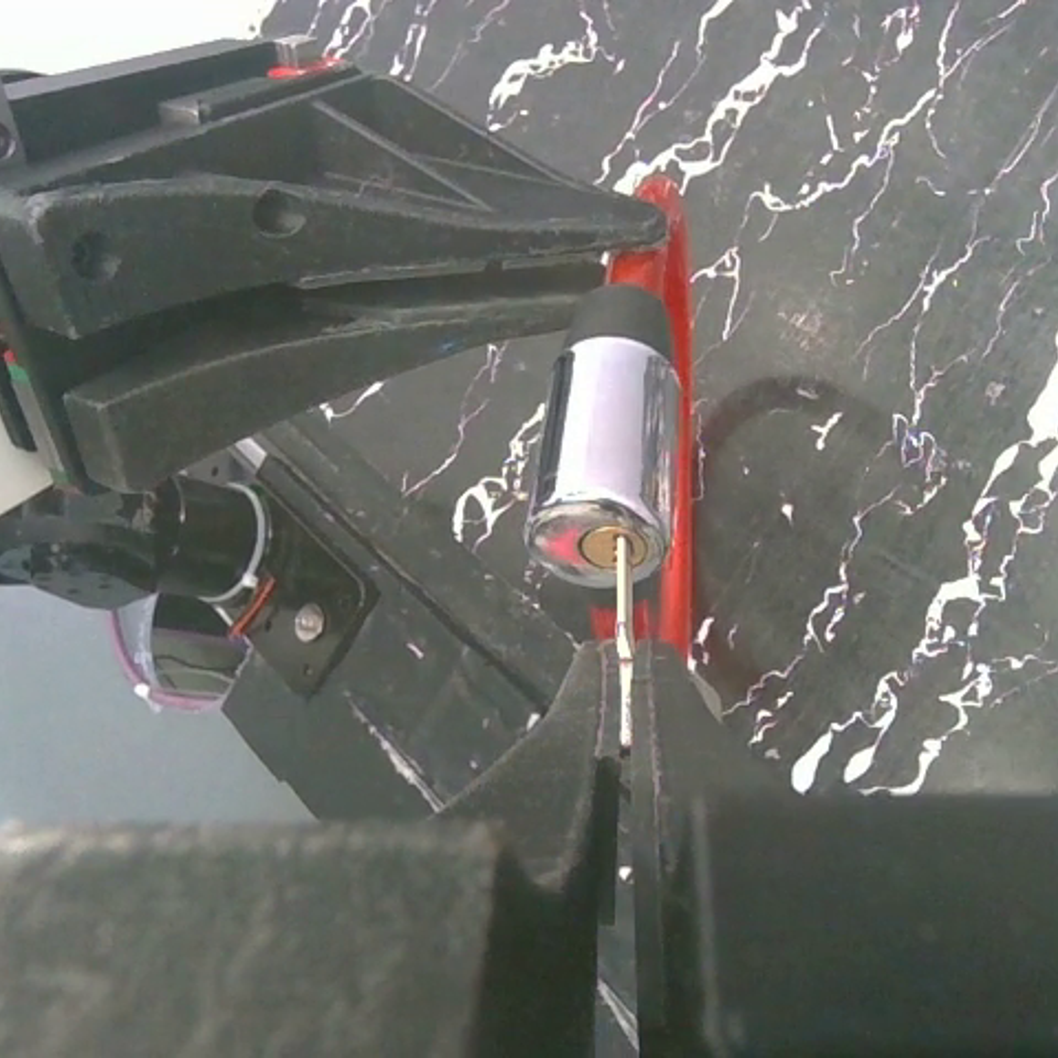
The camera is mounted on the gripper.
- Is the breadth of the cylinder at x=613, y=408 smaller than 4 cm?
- Yes.
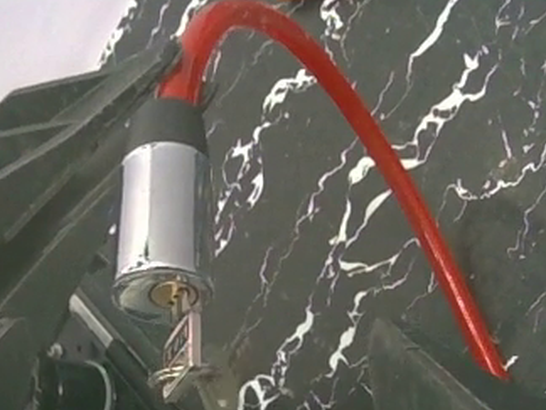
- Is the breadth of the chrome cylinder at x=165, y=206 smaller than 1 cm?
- No.
